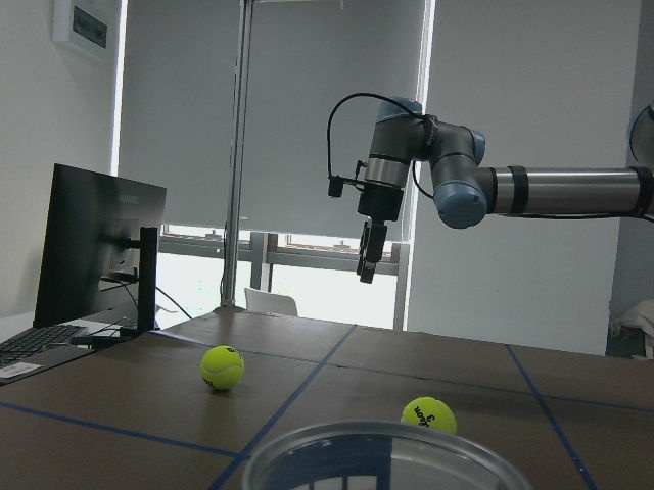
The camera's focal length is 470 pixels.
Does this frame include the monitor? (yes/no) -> Yes.
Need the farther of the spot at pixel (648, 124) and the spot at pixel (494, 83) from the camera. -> That would be the spot at pixel (494, 83).
